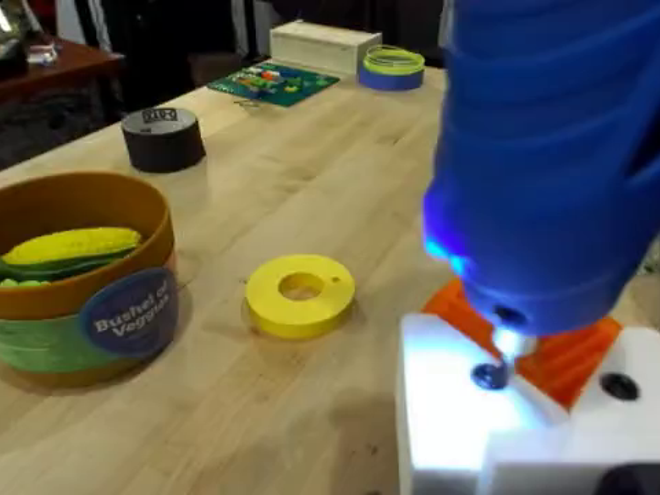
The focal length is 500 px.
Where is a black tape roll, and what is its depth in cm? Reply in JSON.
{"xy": [164, 136], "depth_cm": 56.2}
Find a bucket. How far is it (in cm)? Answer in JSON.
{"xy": [73, 325], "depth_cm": 29.5}
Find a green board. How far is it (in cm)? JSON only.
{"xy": [271, 84], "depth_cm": 83.1}
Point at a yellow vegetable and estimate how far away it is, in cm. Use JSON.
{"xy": [66, 248], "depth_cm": 34.5}
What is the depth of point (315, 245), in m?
0.486
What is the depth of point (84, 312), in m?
0.294
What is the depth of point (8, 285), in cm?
32.4
